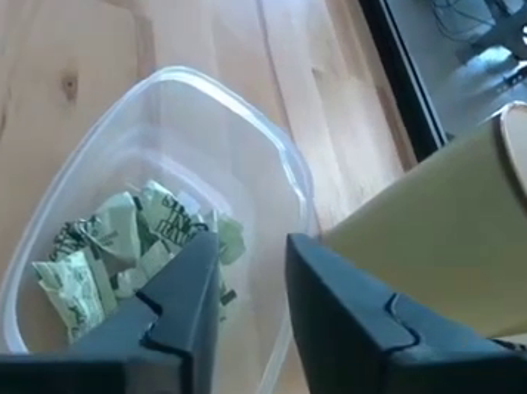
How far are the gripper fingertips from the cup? 11.8 centimeters.
